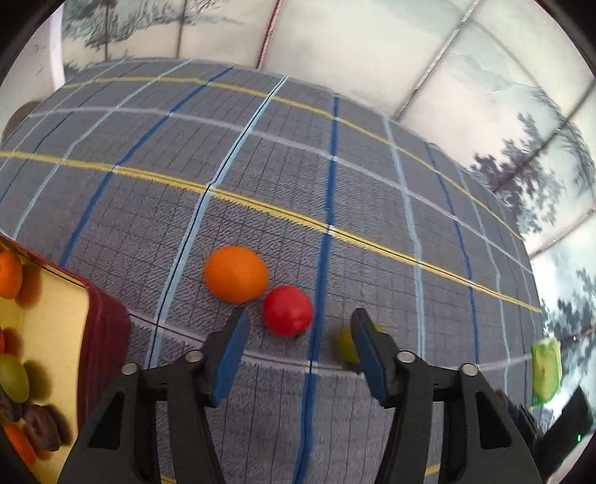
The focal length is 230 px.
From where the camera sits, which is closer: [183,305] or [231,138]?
[183,305]

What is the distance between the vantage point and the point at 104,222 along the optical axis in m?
0.133

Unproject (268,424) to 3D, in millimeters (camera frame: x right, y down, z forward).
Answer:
(-19, 108, 112)

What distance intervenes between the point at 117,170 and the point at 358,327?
9.17 inches

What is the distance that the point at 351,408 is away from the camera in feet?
0.431

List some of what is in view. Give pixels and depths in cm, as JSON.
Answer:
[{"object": "small round red fruit", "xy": [287, 311], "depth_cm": 12.9}, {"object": "plaid-clothed table", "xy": [372, 194], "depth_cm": 23.9}]

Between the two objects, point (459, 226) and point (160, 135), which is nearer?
point (160, 135)

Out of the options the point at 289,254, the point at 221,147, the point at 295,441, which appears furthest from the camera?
the point at 221,147

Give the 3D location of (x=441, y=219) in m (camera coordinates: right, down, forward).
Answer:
(0.198, -0.045, 0.271)

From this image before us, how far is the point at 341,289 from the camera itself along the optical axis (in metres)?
0.173

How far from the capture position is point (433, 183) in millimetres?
311

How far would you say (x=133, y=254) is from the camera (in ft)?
0.436

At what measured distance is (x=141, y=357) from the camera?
10.6cm

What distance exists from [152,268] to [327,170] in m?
0.191

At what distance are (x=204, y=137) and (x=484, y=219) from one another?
49.0 cm

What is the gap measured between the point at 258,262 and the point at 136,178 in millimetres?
142

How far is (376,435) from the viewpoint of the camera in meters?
0.125

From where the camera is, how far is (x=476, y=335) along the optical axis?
20.0 centimetres
